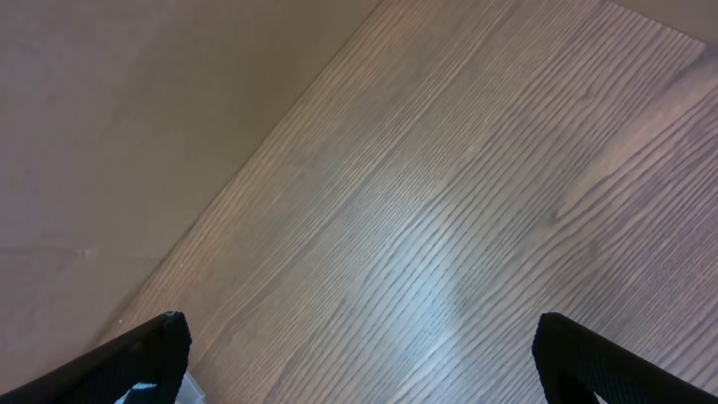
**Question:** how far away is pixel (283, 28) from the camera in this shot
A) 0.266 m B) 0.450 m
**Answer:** B) 0.450 m

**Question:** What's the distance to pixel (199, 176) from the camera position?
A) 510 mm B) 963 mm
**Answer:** A) 510 mm

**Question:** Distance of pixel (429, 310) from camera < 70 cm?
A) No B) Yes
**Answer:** B) Yes

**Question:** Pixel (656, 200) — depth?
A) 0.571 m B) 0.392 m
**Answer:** B) 0.392 m

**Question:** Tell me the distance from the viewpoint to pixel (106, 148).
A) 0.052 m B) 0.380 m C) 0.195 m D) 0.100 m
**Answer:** B) 0.380 m

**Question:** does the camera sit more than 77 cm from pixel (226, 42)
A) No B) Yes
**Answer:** A) No

